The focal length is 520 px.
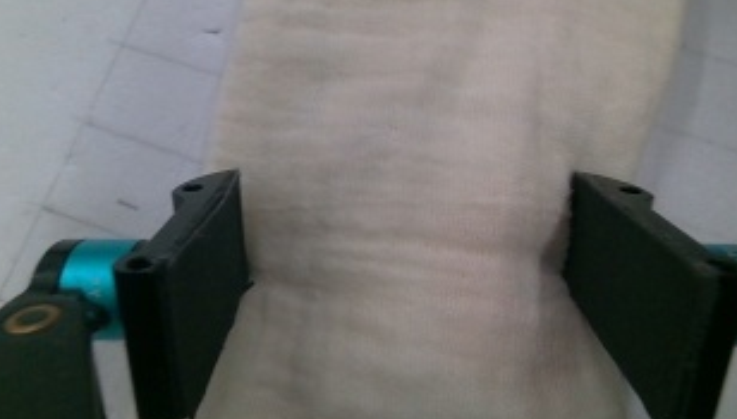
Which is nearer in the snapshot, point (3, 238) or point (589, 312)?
point (589, 312)

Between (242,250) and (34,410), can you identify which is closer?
(34,410)

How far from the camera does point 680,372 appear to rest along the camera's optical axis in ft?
0.205

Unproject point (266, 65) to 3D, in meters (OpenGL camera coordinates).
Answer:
(-0.019, 0.027, -0.096)

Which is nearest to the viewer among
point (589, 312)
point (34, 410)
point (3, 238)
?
point (34, 410)

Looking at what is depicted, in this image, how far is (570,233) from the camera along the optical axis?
0.094 m

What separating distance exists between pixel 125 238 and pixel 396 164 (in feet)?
0.192

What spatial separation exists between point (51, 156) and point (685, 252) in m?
0.118

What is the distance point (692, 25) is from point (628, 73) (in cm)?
3.5

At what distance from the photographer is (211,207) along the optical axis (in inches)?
3.16

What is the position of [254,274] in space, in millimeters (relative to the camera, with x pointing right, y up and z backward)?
(-20, -11, -93)

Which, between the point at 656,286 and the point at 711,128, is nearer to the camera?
the point at 656,286

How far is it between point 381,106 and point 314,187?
2.0 centimetres

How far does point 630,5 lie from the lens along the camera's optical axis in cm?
10.2

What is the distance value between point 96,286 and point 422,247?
1.99 inches

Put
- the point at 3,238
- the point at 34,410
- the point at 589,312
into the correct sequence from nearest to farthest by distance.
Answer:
the point at 34,410
the point at 589,312
the point at 3,238

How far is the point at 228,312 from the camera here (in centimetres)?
8.4

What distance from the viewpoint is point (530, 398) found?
0.286 ft

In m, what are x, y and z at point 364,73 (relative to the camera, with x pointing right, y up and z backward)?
(-0.001, 0.026, -0.097)

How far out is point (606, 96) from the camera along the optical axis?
0.324 ft

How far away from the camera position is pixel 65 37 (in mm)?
114

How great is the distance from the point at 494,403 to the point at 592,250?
0.030 m

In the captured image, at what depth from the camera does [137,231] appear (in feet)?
0.351
